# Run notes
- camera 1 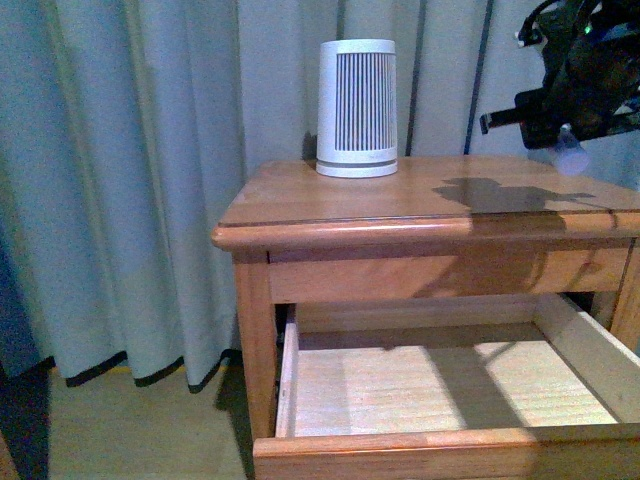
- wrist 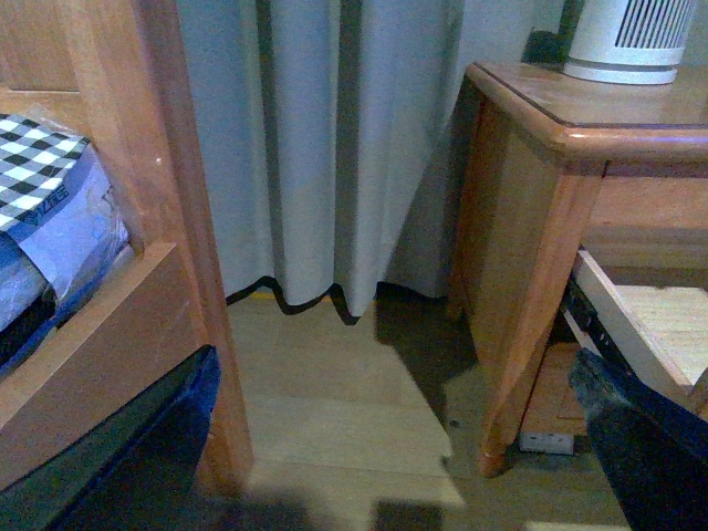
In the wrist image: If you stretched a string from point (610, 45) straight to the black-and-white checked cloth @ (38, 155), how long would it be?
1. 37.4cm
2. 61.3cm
2.
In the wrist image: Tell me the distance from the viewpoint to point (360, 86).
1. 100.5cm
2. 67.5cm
2.
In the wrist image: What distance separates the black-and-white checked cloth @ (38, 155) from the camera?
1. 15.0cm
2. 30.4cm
2.
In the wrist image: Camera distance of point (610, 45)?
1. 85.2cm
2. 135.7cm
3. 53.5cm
3.
